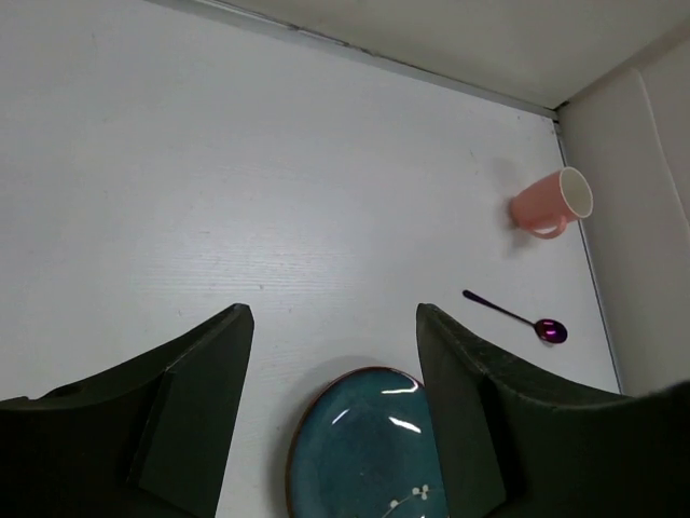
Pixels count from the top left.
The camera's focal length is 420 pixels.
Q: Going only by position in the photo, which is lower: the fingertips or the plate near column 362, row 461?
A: the plate near column 362, row 461
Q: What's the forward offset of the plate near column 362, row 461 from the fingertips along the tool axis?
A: 38 millimeters
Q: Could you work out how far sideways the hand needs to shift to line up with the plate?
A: 22 millimeters to the right
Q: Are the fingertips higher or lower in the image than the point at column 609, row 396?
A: higher
